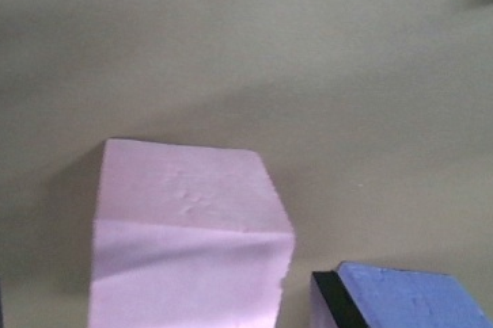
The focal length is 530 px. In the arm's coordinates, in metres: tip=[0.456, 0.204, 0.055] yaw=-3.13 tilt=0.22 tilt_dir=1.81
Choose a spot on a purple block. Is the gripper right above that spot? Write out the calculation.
Purple block: at (421, 302)
Spot straight below the gripper: (157, 277)
Error right in the image ≈ 0.112 m
Error up in the image ≈ -0.053 m
Image right, in the arm's axes = (cos(yaw), sin(yaw)) = (cos(-3.13), sin(-3.13)) = (-1.000, -0.012)
Image up, in the arm's axes = (-sin(yaw), cos(yaw)) = (0.012, -1.000)
Move = error right * image right + error up * image up = 0.112 * (-1.000, -0.012) + (-0.053) * (0.012, -1.000) = (-0.113, 0.052) m
Goal = tip + move = (0.456, 0.204) + (-0.113, 0.052) = (0.343, 0.256) m
Length of the move = sqrt((-0.113)^2 + 0.052^2) = 0.124 m
Lined up (within 0.02 m)? 0.124 >= 0.02, so no
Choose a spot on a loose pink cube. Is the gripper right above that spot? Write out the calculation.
Loose pink cube: at (185, 277)
Spot straight below the gripper: (157, 277)
Error right in the image ≈ 0.008 m
Error up in the image ≈ 0.000 m
Image right, in the arm's axes = (cos(yaw), sin(yaw)) = (cos(-3.13), sin(-3.13)) = (-1.000, -0.012)
Image up, in the arm's axes = (-sin(yaw), cos(yaw)) = (0.012, -1.000)
Move = error right * image right + error up * image up = 0.008 * (-1.000, -0.012) + 0.000 * (0.012, -1.000) = (-0.008, 0.000) m
Goal = tip + move = (0.456, 0.204) + (-0.008, 0.000) = (0.448, 0.204) m
Length of the move = sqrt((-0.008)^2 + 0.000^2) = 0.008 m
Lined up (within 0.02 m)? 0.008 < 0.02, so yes
